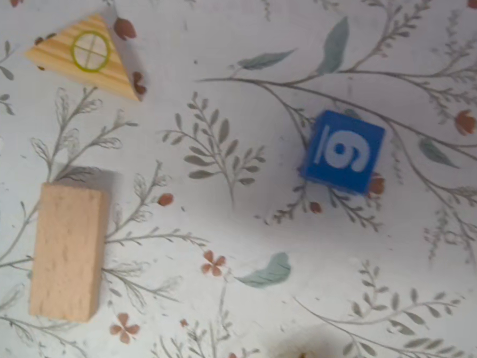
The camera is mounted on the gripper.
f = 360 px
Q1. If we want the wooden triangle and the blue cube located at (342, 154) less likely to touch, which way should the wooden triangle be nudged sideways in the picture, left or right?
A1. Left

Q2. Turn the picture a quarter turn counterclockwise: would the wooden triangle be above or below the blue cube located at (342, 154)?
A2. Below

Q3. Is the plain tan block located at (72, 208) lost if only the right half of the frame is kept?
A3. Yes

